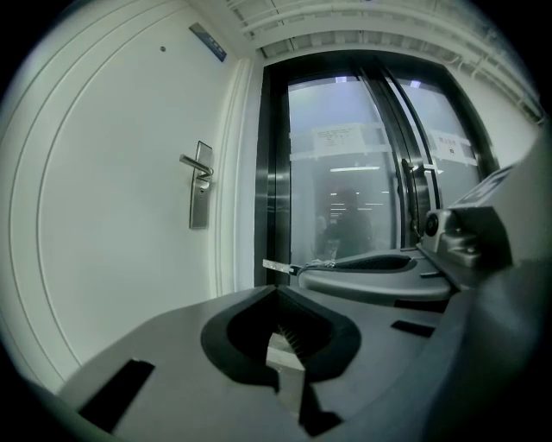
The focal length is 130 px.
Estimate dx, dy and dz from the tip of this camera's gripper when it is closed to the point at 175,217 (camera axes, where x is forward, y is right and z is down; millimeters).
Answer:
(237, -320, -61)

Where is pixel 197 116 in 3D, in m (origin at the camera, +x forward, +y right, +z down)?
(0.382, -0.303, -0.402)

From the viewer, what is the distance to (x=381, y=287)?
5.0 cm

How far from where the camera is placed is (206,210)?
0.450 m

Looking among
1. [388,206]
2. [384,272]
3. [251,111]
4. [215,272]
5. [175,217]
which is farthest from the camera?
[251,111]

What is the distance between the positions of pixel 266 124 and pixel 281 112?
245mm

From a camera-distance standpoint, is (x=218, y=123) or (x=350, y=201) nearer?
(x=218, y=123)

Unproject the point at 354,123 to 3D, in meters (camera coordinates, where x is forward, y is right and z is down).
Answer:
(0.648, 0.501, -0.626)

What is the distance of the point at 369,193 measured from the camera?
0.620m

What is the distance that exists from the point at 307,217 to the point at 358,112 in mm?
798

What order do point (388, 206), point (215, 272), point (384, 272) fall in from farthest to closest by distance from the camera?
point (388, 206), point (215, 272), point (384, 272)

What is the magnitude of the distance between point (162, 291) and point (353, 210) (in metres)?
0.881

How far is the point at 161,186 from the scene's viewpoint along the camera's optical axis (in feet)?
0.987

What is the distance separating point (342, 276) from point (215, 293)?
538 mm

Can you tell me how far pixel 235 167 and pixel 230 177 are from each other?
52 millimetres

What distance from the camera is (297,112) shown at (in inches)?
31.32

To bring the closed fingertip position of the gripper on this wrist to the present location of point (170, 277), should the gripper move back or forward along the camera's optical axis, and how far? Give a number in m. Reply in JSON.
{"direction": "forward", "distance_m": 0.201}

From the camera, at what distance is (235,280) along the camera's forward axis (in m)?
0.527

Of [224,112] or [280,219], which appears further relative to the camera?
[280,219]

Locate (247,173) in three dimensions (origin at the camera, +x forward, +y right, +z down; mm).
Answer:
(656, -153, -245)

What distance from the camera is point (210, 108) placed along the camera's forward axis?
0.424m

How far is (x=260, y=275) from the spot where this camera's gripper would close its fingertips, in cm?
64.1

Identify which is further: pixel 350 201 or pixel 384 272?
pixel 350 201

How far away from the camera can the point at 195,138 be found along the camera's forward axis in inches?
15.35

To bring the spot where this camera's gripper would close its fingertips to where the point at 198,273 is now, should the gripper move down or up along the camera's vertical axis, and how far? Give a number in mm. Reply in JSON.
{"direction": "down", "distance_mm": 138}

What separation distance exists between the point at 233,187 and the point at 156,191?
0.295 metres

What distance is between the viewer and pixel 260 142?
29.41 inches
